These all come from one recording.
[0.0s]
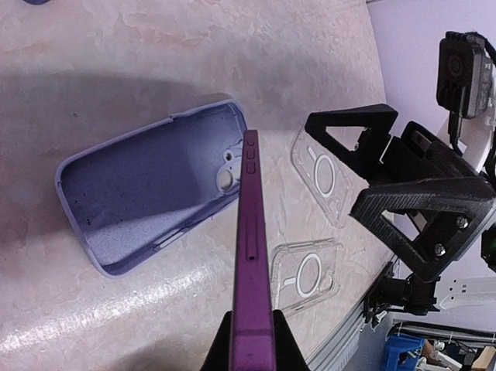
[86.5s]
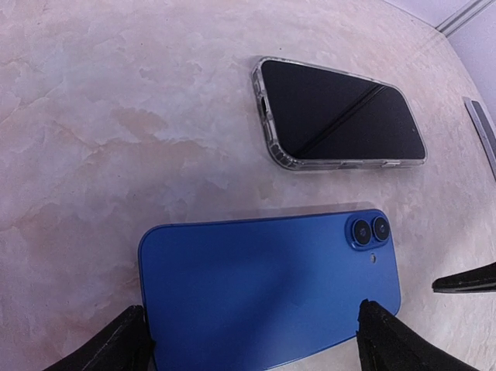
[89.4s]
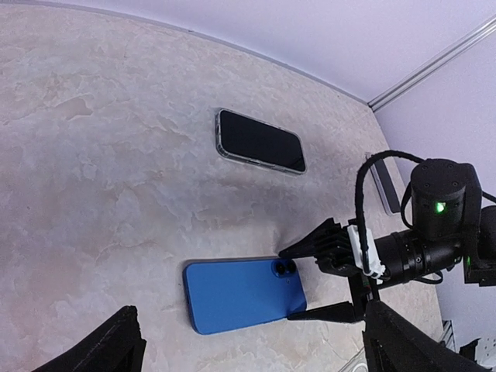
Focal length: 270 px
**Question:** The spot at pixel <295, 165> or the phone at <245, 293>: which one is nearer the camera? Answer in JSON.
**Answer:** {"result": "phone at <245, 293>"}

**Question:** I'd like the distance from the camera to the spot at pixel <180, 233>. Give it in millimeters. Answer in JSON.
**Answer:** {"result_mm": 267}

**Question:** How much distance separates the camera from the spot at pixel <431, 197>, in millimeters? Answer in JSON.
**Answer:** {"result_mm": 195}

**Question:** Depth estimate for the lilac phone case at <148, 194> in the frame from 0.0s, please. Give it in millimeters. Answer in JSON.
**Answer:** {"result_mm": 169}

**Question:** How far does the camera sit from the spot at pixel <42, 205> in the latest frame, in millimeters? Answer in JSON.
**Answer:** {"result_mm": 196}

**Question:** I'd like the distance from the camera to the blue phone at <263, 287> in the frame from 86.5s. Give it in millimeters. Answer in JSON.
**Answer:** {"result_mm": 116}

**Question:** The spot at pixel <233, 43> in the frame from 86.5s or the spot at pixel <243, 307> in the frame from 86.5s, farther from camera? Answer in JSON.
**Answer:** {"result": "spot at pixel <233, 43> in the frame from 86.5s"}

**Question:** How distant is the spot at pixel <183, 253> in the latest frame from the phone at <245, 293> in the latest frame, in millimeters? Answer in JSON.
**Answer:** {"result_mm": 76}

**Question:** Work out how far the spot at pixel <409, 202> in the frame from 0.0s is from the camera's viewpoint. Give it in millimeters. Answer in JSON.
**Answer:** {"result_mm": 115}

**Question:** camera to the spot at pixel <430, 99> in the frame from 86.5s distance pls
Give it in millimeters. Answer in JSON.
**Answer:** {"result_mm": 268}

